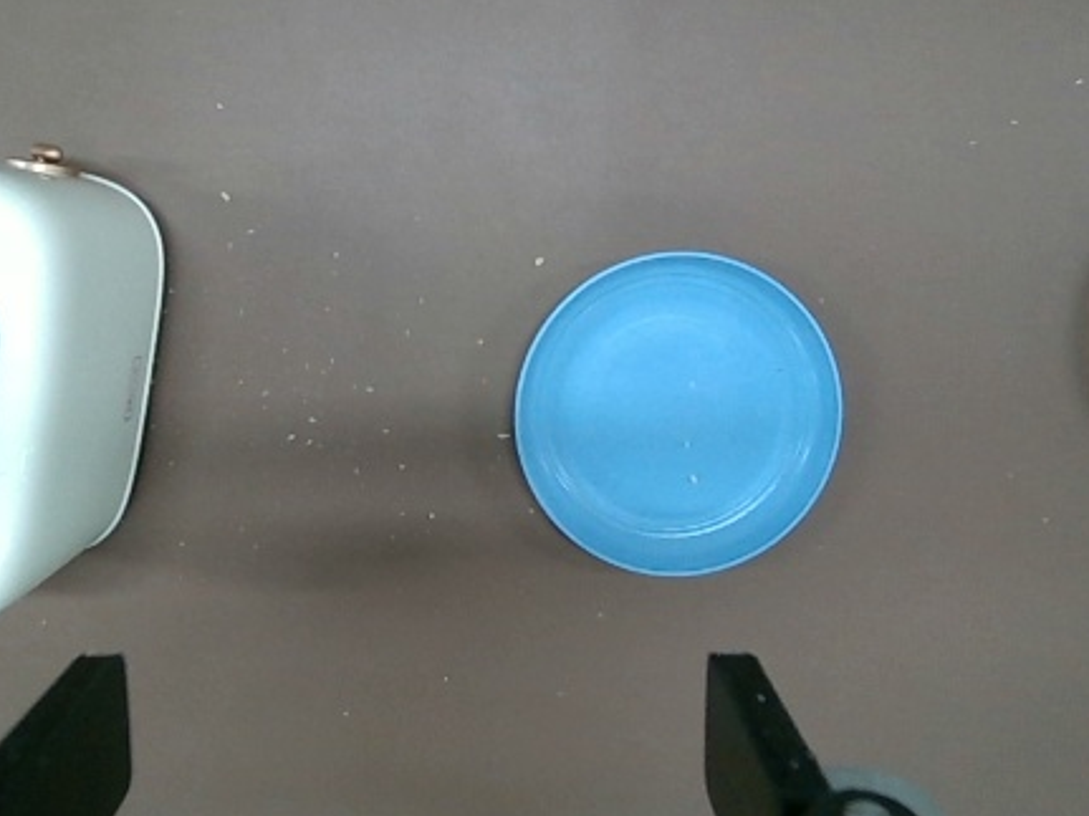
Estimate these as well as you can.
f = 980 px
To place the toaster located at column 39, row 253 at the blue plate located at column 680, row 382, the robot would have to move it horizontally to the right in the image.
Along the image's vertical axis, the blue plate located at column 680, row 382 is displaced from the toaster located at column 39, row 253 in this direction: down.
